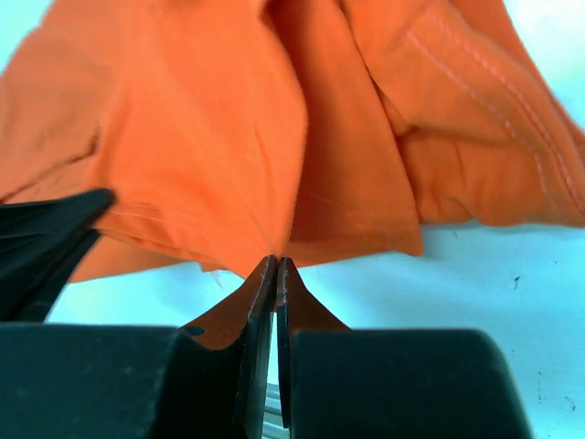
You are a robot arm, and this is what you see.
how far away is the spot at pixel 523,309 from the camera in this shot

Roughly 154 mm.

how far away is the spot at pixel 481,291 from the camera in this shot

Roughly 162 mm.

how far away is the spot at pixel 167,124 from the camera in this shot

Roughly 200 mm.

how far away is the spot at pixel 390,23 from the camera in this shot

Roughly 126 mm.

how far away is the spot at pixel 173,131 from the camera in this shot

Roughly 198 mm.

